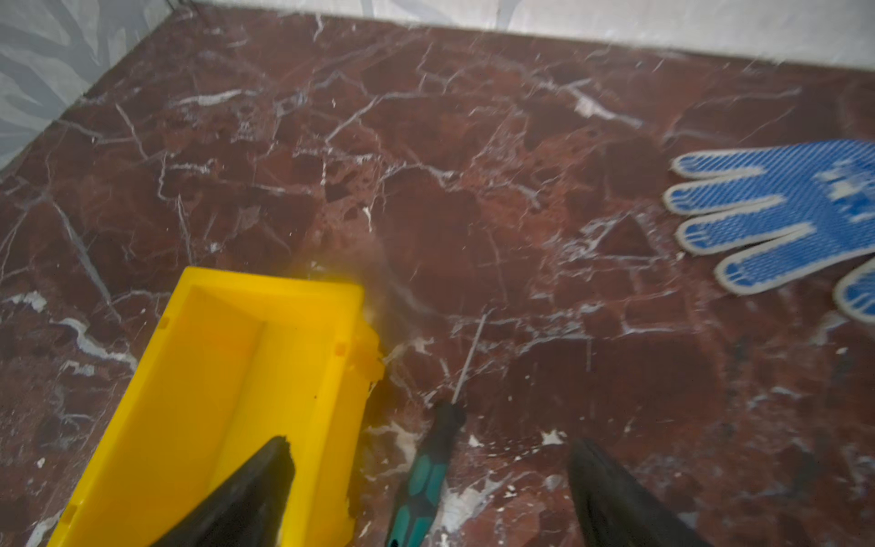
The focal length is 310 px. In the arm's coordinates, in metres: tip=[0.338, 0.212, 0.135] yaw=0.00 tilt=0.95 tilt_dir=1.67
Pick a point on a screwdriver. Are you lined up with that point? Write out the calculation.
Screwdriver: pixel (421, 482)
Where the gripper would land if lowered vertically: (458, 449)
Offset right in the picture ≈ -0.020 m
Offset up in the picture ≈ -0.016 m
Picture right, in the arm's axes = (cos(yaw), sin(yaw)) = (cos(0.00), sin(0.00)) = (1.000, 0.000)
Picture up, in the arm's axes = (-sin(yaw), cos(yaw)) = (0.000, 1.000)
Move = offset right × picture right + offset up × picture up = -0.020 × (1.000, 0.000) + (-0.016) × (0.000, 1.000) = (-0.020, -0.016) m
New position = tip + move = (0.338, 0.212) + (-0.020, -0.016) = (0.318, 0.196) m
Length of the move = √((-0.020)² + (-0.016)²) = 0.026 m
Lined up (within 0.02 m)? 0.026 ≥ 0.02, so no
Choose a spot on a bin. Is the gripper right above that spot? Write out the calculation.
Bin: pixel (226, 393)
Where the gripper would land if lowered vertically: (458, 449)
Offset right in the picture ≈ -0.169 m
Offset up in the picture ≈ 0.033 m
Picture right, in the arm's axes = (cos(yaw), sin(yaw)) = (cos(0.00), sin(0.00)) = (1.000, 0.000)
Picture up, in the arm's axes = (-sin(yaw), cos(yaw)) = (0.000, 1.000)
Move = offset right × picture right + offset up × picture up = -0.169 × (1.000, 0.000) + 0.033 × (0.000, 1.000) = (-0.169, 0.033) m
New position = tip + move = (0.338, 0.212) + (-0.169, 0.033) = (0.169, 0.245) m
Length of the move = √((-0.169)² + 0.033²) = 0.172 m
Lined up (within 0.02 m)? 0.172 ≥ 0.02, so no
